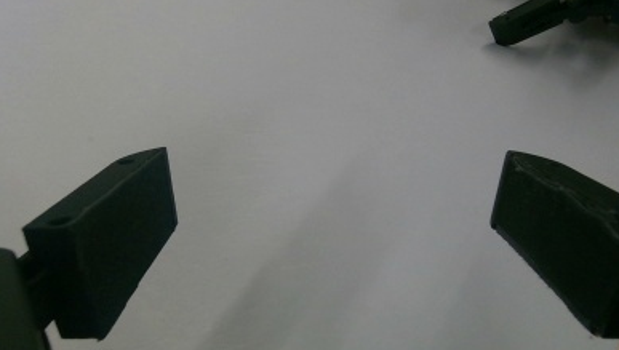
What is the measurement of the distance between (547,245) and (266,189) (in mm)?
131

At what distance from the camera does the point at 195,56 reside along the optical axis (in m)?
0.230

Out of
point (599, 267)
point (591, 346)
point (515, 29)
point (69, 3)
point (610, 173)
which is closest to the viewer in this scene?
point (599, 267)

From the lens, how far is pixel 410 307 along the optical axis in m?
0.154

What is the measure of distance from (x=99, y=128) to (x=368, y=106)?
0.514ft

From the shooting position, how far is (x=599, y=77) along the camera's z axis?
239 millimetres

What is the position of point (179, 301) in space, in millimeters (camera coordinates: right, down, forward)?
(-56, 55, 151)

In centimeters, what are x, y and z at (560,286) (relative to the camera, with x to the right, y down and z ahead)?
(5.1, 2.3, 7.0)

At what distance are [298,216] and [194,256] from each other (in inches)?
2.06

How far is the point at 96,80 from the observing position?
0.215m

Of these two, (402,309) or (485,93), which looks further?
(485,93)

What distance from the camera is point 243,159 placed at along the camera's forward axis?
0.190 meters

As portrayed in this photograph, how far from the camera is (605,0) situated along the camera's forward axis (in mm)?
202

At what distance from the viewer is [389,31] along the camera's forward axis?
0.252 metres

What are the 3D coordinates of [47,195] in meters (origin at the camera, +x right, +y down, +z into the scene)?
(-0.131, 0.010, 0.173)

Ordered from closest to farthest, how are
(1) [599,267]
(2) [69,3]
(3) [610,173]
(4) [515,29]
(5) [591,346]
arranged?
(1) [599,267] → (5) [591,346] → (3) [610,173] → (4) [515,29] → (2) [69,3]

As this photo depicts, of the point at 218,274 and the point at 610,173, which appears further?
the point at 610,173

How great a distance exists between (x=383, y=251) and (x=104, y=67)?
0.670ft

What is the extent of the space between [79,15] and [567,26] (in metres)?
0.367

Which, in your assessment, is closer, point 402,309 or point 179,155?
point 402,309

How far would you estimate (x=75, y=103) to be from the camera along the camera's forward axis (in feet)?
0.671

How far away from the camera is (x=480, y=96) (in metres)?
0.224

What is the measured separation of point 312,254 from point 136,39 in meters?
0.191
